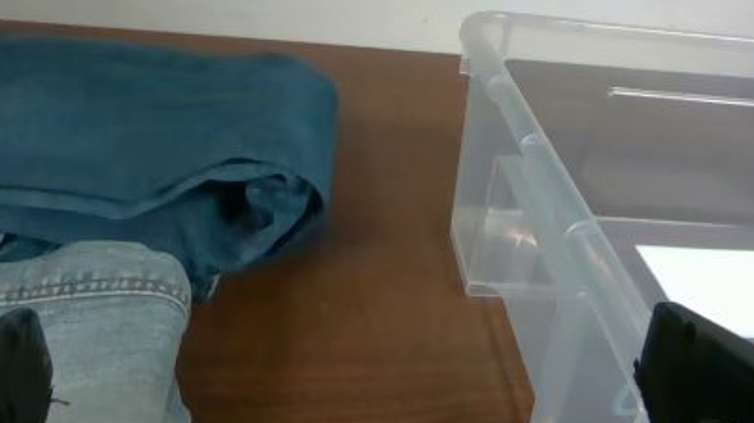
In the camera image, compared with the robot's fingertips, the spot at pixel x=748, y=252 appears higher.
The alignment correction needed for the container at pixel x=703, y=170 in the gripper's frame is 22.8 centimetres right and 13.0 centimetres down.
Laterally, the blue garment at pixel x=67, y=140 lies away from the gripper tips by 15.7 centimetres left.
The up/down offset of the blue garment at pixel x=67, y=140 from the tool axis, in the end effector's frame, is 8.6 centimetres down.
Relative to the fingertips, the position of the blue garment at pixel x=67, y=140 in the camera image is higher.
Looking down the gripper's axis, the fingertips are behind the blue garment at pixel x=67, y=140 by 22.8 centimetres.
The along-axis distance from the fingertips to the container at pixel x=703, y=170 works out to 27.1 centimetres.
